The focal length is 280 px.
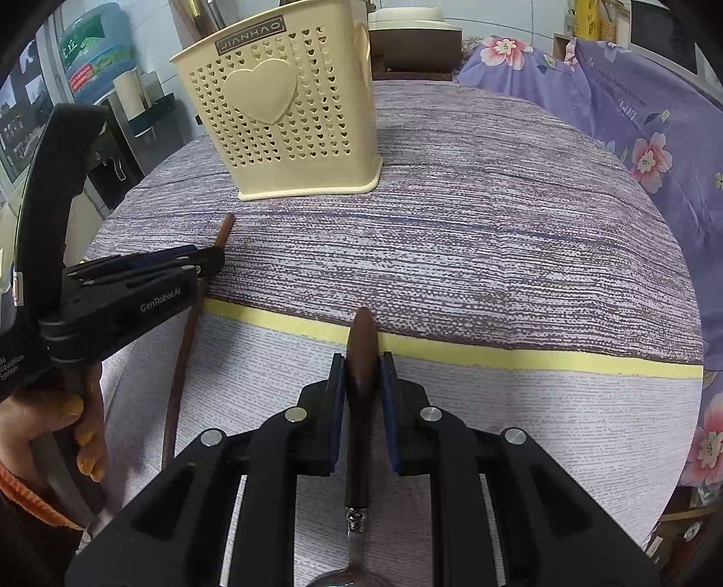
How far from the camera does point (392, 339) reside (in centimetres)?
13.5

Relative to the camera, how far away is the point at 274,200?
0.729 feet

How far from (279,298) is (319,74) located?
0.142 m

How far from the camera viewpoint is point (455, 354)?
0.412 feet

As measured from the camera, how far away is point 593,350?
107 millimetres

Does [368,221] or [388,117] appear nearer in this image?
[368,221]

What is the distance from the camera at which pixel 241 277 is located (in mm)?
175

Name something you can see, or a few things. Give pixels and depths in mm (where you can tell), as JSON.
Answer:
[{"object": "spoon", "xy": [359, 407], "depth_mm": 110}, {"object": "yellow band", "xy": [497, 355]}, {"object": "purple floral cover", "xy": [633, 113]}]

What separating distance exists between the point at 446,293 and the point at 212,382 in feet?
0.456

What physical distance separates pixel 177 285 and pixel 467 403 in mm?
137

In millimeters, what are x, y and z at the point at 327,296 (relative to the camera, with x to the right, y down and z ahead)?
(-20, 3, 156)

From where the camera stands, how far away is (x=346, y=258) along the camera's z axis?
17.1cm

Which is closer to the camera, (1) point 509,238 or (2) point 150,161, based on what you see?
(1) point 509,238

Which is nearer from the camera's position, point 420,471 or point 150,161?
point 420,471

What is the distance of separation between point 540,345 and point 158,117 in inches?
40.58

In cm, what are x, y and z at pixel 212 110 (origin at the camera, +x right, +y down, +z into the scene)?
(-11.3, -13.6, 15.3)

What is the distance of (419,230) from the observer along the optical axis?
6.94 inches

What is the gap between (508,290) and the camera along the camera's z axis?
0.460 ft
